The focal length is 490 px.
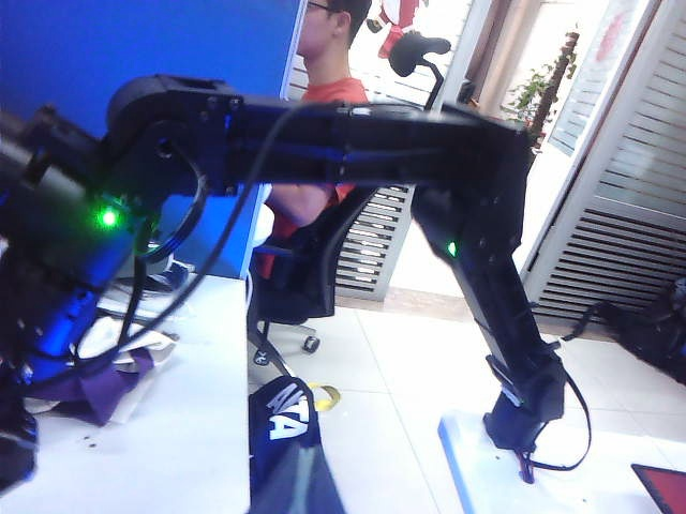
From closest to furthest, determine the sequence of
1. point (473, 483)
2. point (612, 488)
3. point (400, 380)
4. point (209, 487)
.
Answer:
1. point (209, 487)
2. point (473, 483)
3. point (612, 488)
4. point (400, 380)

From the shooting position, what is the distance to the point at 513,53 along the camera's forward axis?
2.83 meters

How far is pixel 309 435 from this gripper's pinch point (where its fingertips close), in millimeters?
990

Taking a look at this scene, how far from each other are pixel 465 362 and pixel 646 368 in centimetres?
131.0

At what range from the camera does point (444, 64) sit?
2077mm

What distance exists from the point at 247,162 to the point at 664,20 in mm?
2787

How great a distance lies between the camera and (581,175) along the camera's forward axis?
104.29 inches

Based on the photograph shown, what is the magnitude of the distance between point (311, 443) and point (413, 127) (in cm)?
85.7

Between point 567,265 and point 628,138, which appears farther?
point 567,265

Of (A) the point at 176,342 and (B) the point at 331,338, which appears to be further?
(B) the point at 331,338

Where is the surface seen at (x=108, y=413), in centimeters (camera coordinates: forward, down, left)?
(47.9, 15.2, 23.8)

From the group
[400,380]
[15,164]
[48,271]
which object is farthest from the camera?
[400,380]

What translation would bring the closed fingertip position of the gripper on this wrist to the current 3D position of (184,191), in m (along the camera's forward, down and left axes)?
(0.186, -0.077, 0.087)

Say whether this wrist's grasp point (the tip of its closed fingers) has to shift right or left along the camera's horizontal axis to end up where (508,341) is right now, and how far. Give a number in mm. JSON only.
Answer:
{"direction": "right", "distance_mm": 167}

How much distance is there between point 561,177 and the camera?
273.9 centimetres

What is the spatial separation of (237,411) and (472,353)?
1960 mm

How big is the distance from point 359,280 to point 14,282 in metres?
2.25

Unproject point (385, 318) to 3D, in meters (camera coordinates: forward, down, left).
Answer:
(2.438, 0.303, -0.166)

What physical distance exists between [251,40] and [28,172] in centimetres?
48.8

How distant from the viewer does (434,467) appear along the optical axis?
160.8cm

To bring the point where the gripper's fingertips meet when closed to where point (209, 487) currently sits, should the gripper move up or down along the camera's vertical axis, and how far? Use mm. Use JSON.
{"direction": "down", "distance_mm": 178}

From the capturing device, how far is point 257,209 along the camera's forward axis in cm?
77.7

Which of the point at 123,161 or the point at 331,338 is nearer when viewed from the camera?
the point at 123,161

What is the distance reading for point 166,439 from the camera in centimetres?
49.4

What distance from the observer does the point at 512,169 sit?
1.205 feet

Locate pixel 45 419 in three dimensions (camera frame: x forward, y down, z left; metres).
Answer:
(0.476, 0.157, 0.299)

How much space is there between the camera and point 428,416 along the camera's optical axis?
1844 millimetres
